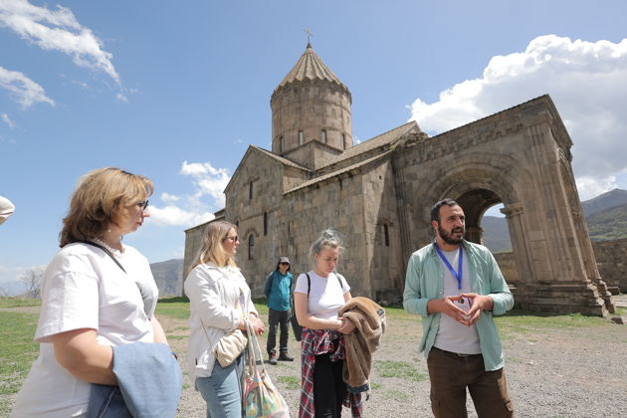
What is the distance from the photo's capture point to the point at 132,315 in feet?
4.32

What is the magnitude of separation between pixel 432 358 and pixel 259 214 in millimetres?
14990

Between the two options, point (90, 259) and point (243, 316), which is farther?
point (243, 316)

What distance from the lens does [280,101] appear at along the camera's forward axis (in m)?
20.5

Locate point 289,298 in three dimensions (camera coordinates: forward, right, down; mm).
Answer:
(5707, -454, 1657)

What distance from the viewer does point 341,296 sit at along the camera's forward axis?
2709 mm

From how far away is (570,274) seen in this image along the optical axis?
30.1ft

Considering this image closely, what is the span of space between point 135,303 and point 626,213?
309 feet

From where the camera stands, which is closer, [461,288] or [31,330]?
[461,288]

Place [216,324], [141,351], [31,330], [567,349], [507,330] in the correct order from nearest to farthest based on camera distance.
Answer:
[141,351] → [216,324] → [567,349] → [507,330] → [31,330]

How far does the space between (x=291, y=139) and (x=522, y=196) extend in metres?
13.4

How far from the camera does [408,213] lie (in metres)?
12.9

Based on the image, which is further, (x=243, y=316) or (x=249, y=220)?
(x=249, y=220)

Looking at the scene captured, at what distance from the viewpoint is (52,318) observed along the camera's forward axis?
1.06 metres

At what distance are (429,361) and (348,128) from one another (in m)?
19.6

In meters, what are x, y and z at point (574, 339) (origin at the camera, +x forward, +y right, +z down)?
(6.16, 5.25, 2.63)

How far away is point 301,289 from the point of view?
2.58m

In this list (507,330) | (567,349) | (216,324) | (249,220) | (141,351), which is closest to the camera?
(141,351)

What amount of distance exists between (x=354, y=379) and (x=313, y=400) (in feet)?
1.15

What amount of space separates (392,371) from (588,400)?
2.19 metres

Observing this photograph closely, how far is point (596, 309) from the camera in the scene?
8.64m

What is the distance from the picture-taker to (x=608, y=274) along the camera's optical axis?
18562 mm

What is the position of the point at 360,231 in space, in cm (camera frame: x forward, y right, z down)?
(1158, 178, 85)
